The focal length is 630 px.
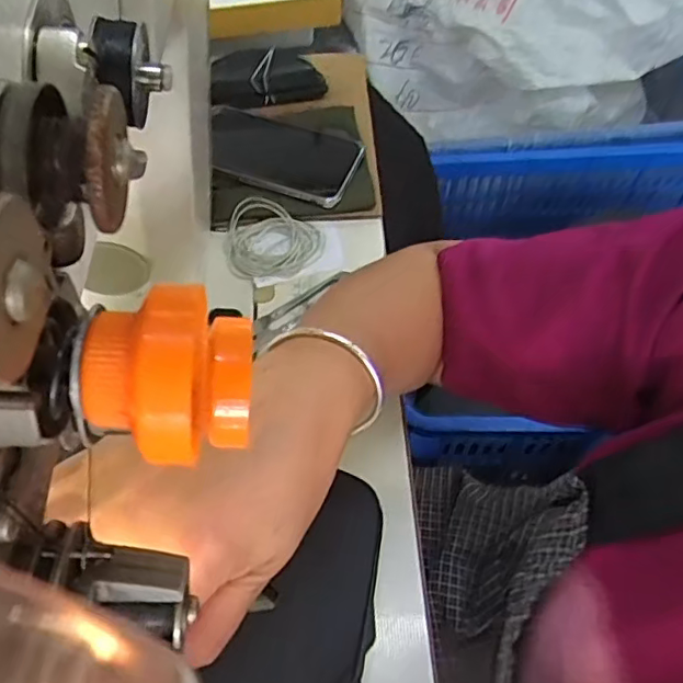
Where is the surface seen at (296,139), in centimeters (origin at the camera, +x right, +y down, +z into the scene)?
(-4.4, -19.4, 59.6)

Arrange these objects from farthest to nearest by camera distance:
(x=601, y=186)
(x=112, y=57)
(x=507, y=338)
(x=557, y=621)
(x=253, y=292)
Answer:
(x=601, y=186), (x=253, y=292), (x=507, y=338), (x=557, y=621), (x=112, y=57)

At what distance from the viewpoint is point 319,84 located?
0.624 meters

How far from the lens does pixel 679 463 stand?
27.1 cm

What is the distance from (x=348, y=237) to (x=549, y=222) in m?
0.535

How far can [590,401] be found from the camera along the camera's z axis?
34.6 cm

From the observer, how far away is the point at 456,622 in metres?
0.533

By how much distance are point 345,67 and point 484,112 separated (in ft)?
1.557

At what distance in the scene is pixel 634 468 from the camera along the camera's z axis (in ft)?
0.931

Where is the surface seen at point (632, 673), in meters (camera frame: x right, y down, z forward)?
(0.115, 0.132, 0.269)

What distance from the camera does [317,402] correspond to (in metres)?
0.272

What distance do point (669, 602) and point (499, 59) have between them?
821 millimetres

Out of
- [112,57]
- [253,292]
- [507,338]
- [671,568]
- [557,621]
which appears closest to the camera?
[112,57]

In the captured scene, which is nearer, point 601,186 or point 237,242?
point 237,242

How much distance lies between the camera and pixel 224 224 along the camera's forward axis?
56.3 cm

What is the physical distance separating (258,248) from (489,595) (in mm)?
349

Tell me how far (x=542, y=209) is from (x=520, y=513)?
55.4 cm

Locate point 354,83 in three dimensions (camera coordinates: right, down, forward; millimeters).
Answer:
(13, -268, 650)

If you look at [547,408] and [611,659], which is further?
[547,408]

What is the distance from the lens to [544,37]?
0.884m

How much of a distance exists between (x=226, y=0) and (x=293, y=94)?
35.5 cm

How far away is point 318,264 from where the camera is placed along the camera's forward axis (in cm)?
54.1

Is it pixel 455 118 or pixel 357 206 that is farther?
pixel 455 118
